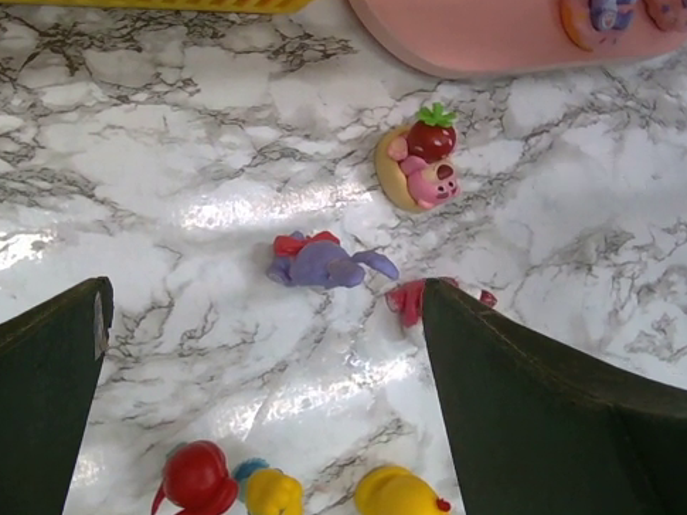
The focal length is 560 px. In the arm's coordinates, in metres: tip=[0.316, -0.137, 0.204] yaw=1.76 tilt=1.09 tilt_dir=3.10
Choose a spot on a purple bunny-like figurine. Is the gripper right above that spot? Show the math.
Purple bunny-like figurine: pixel (318, 260)
Where the gripper would land: (145, 303)
Offset right in the picture: about 0.086 m
Offset up in the picture: about 0.024 m
Picture right, in the arm's axes = (cos(yaw), sin(yaw)) = (cos(1.76), sin(1.76)) = (-0.188, 0.982)
Picture up, in the arm's axes = (-sin(yaw), cos(yaw)) = (-0.982, -0.188)
Move = offset right * picture right + offset up * picture up = 0.086 * (-0.188, 0.982) + 0.024 * (-0.982, -0.188) = (-0.040, 0.080) m
New position = tip + move = (0.316, -0.137) + (-0.040, 0.080) = (0.276, -0.057) m
Distance to move = sqrt((-0.040)^2 + 0.080^2) = 0.089 m
Lined up (within 0.02 m)? 0.089 >= 0.02, so no
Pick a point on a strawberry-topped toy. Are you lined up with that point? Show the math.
Strawberry-topped toy: pixel (415, 172)
Where the gripper would land: (145, 303)
Offset right in the picture: about 0.167 m
Offset up in the picture: about 0.087 m
Picture right, in the arm's axes = (cos(yaw), sin(yaw)) = (cos(1.76), sin(1.76)) = (-0.188, 0.982)
Picture up, in the arm's axes = (-sin(yaw), cos(yaw)) = (-0.982, -0.188)
Move = offset right * picture right + offset up * picture up = 0.167 * (-0.188, 0.982) + 0.087 * (-0.982, -0.188) = (-0.117, 0.148) m
New position = tip + move = (0.316, -0.137) + (-0.117, 0.148) = (0.199, 0.011) m
Distance to move = sqrt((-0.117)^2 + 0.148^2) = 0.189 m
Lined up (within 0.02 m)? 0.189 >= 0.02, so no
